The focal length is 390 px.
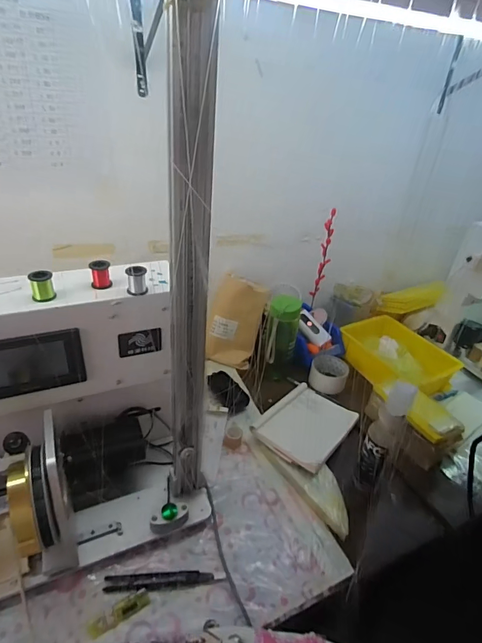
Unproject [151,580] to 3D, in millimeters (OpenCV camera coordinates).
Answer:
(-122, 356, 541)

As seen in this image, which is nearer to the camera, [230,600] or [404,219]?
[230,600]

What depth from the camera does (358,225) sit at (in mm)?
986

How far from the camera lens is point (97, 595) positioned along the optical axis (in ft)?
1.720

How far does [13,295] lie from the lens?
1.602ft

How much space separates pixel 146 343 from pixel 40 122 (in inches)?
15.87

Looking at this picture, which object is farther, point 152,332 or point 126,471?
point 126,471

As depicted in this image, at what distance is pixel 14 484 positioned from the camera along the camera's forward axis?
0.441 metres

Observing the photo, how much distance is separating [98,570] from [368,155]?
96.3cm

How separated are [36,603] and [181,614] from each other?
7.64 inches

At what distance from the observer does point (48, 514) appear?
438 millimetres

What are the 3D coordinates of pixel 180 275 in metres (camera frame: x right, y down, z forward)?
(-0.066, -0.050, 0.428)

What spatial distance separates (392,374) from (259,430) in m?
0.421

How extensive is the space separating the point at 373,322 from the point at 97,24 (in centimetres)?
82.0

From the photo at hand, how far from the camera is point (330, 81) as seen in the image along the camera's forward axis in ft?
2.903

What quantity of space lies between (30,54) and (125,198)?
0.241 metres

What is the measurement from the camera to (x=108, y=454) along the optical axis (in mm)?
628

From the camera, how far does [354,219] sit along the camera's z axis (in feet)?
3.232

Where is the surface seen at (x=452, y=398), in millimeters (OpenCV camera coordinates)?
(455, 166, 848)

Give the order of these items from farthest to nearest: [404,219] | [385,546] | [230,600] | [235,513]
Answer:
[404,219] > [385,546] > [235,513] > [230,600]

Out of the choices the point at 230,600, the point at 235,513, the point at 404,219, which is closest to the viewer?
the point at 230,600

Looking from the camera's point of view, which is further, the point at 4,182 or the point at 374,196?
the point at 374,196

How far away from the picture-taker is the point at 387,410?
60.5cm
